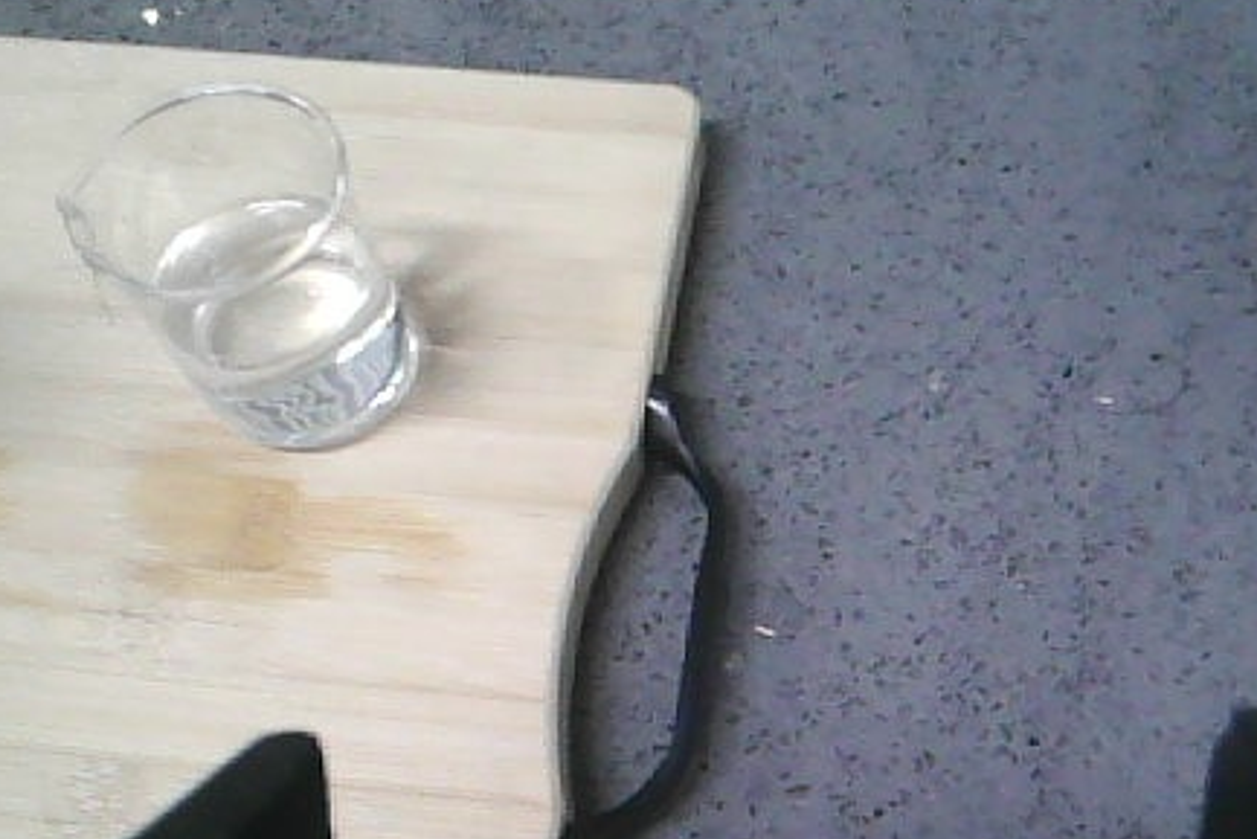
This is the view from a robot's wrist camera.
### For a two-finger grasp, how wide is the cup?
46 mm

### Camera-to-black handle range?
257 mm

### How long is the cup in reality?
72 mm

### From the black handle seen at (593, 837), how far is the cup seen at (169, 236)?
136 mm

